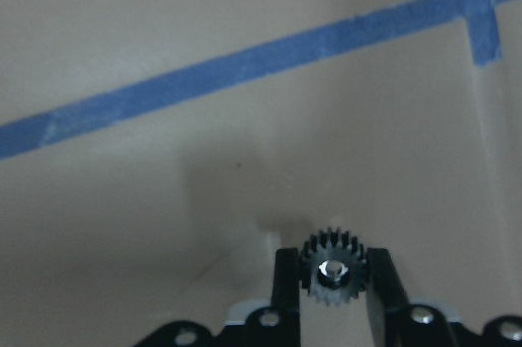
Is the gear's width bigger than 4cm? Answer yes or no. no
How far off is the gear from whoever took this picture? about 14.3cm
